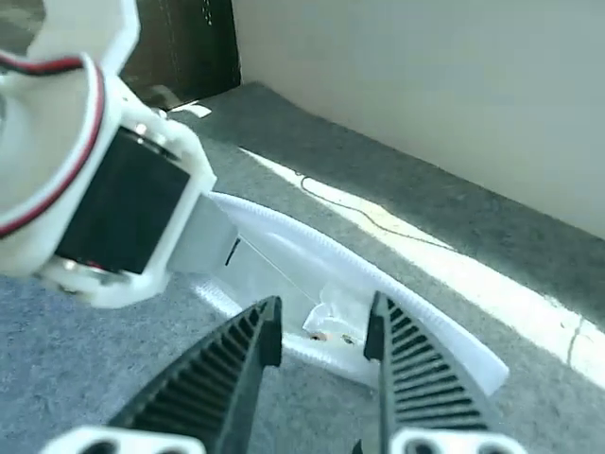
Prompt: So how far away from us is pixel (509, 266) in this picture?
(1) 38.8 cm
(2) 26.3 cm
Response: 1

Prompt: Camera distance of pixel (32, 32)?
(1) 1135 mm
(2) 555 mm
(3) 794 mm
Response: 2

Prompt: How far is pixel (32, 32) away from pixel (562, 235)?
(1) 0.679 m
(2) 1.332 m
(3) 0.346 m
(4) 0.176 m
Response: 1

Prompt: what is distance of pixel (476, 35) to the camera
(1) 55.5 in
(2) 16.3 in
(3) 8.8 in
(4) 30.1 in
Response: 2

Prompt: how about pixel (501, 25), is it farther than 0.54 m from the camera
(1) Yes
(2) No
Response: 2

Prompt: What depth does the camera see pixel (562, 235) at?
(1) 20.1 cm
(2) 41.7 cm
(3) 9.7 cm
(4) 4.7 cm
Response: 2

